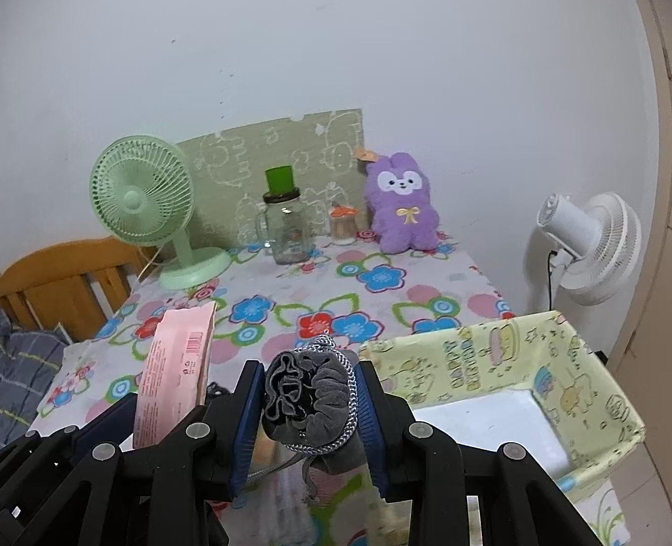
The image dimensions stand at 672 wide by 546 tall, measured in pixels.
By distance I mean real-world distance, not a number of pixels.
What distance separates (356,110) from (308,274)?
372mm

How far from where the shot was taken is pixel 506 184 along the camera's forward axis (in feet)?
2.29

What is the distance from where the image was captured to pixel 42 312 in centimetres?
78.7

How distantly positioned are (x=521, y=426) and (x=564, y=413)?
0.05 m

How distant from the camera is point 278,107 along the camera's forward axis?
0.61m

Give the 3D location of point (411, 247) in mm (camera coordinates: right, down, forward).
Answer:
(149, -50, 611)

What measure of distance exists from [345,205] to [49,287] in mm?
998

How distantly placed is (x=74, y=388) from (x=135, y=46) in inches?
29.58

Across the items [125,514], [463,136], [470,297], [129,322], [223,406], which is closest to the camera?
[125,514]

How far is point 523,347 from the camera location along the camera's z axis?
25.1cm

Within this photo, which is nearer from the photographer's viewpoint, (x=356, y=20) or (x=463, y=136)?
(x=356, y=20)

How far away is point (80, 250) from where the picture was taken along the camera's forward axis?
69.3cm

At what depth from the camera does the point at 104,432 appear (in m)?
0.10

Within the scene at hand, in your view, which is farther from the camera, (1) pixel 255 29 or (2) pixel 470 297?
(1) pixel 255 29

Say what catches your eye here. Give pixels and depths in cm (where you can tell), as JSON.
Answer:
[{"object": "bunched grey drawstring pouch", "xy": [308, 401], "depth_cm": 10.6}, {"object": "white fan", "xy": [588, 247]}, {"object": "yellow fabric box", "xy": [506, 365], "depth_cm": 25.9}]

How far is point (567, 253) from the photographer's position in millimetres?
609

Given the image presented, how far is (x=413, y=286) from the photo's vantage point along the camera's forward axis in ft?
1.63

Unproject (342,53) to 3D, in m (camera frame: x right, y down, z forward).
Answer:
(0.026, -0.471, 0.562)
